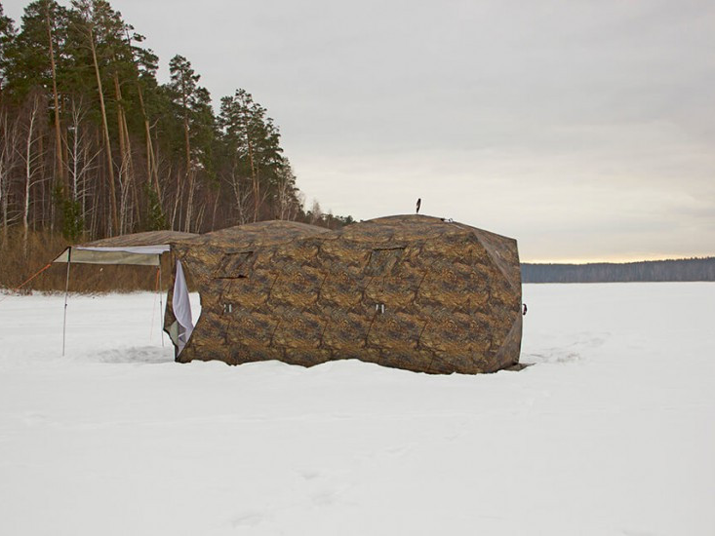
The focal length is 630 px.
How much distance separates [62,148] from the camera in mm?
32882

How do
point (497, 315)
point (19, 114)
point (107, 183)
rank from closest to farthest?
point (497, 315) → point (19, 114) → point (107, 183)

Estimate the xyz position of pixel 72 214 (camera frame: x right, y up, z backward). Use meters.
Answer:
(-12.71, 2.37, -27.86)

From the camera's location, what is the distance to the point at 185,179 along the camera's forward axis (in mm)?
38141

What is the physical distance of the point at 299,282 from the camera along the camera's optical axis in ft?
30.3

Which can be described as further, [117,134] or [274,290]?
[117,134]

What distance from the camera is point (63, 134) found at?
3294 cm

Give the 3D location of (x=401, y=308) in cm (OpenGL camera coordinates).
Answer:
(61, -56, -877)

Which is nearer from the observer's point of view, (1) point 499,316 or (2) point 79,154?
(1) point 499,316

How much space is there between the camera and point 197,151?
41887 millimetres

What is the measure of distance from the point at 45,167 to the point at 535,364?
3158cm

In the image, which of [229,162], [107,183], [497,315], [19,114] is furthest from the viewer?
[229,162]

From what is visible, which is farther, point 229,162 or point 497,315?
point 229,162

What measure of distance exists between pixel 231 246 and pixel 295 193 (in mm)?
46359

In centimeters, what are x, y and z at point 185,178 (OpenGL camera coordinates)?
(-1028, 534, -3749)

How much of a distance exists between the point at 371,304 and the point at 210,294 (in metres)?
2.60

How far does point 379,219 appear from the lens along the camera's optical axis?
9478 millimetres

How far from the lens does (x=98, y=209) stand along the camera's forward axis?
36762 mm

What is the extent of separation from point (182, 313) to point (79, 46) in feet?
80.0

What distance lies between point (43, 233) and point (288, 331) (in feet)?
66.1

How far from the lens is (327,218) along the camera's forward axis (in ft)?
213

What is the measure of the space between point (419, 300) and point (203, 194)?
36638mm

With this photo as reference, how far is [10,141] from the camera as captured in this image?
3029 cm
